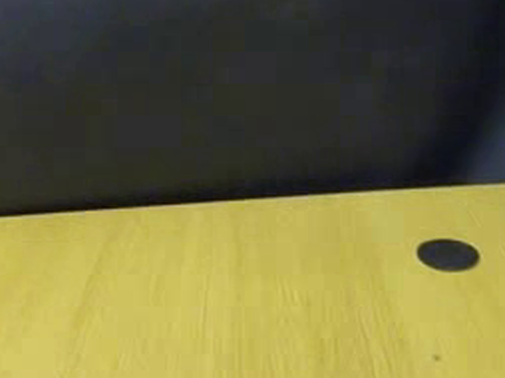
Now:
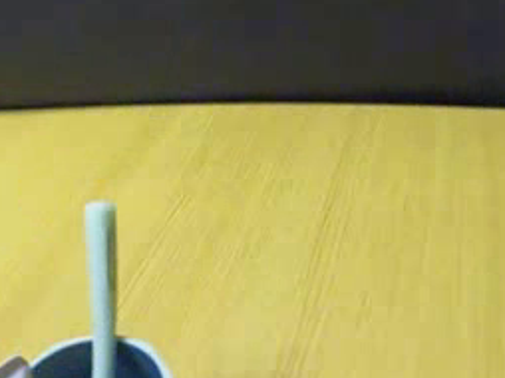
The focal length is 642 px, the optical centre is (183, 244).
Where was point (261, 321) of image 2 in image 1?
out of view
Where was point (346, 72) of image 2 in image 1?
[103, 175]
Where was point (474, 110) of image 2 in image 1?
[224, 200]
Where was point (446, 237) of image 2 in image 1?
[191, 309]
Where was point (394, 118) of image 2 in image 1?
[150, 214]
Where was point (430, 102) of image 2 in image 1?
[182, 197]
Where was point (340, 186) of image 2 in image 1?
[96, 275]
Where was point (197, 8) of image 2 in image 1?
out of view
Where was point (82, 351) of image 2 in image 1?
out of view
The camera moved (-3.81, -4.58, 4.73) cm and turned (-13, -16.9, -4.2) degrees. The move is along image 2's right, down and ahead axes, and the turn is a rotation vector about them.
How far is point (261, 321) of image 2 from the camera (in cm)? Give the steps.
Match in image 1: out of view, so can't triangulate
Estimated depth: about 43.0 cm
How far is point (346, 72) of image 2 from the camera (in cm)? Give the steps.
Match in image 1: (103, 175)
Lens distortion: too large to triangulate
Estimated depth: about 60.9 cm
